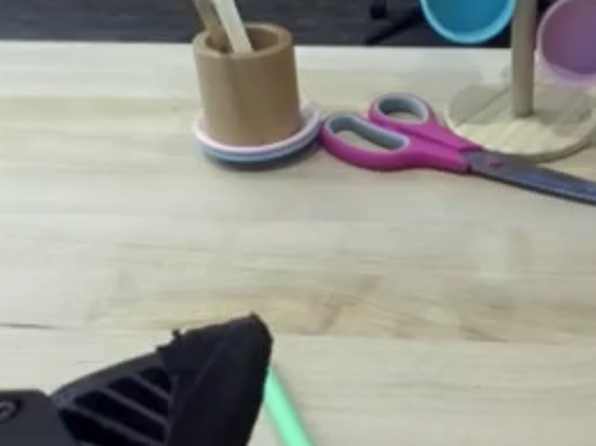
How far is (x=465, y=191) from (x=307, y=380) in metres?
0.164

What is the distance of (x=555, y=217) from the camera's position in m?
0.455

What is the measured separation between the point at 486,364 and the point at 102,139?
0.317 metres

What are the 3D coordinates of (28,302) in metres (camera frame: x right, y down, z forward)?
(-0.133, 0.041, 0.456)

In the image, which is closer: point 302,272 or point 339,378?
point 339,378

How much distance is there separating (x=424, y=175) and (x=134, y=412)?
373 mm

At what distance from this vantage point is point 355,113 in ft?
1.801

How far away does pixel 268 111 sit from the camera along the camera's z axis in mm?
517

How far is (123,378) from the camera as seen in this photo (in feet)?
0.514

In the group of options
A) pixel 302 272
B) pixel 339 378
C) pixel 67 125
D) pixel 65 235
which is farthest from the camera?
pixel 67 125

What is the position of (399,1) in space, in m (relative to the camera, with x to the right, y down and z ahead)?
(0.349, -0.756, 2.898)

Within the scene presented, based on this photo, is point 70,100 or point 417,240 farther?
point 70,100

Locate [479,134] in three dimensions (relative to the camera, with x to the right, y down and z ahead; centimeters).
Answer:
(11.3, -5.6, 52.0)

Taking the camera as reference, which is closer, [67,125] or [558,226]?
[558,226]

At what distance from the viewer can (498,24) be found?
48.6cm

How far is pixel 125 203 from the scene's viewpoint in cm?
51.8

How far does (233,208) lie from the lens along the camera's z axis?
500 mm

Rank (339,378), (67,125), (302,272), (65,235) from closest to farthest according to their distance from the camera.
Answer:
(339,378), (302,272), (65,235), (67,125)

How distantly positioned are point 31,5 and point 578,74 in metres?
2.999

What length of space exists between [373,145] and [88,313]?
20.0 cm

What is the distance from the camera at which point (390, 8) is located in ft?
9.373

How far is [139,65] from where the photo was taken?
0.665 metres

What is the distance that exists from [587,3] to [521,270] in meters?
0.171
